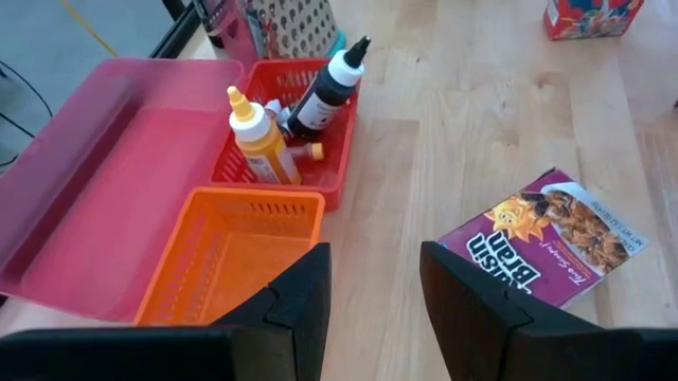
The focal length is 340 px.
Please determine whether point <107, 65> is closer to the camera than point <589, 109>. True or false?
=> false
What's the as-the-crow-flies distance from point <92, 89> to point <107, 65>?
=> approx. 3.1 cm
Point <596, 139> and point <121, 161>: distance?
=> approx. 48.3 cm
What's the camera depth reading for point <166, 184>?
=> approx. 35.6 cm
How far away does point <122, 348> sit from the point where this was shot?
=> approx. 3.6 cm
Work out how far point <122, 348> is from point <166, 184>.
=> approx. 35.9 cm
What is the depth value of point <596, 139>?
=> approx. 30.2 cm
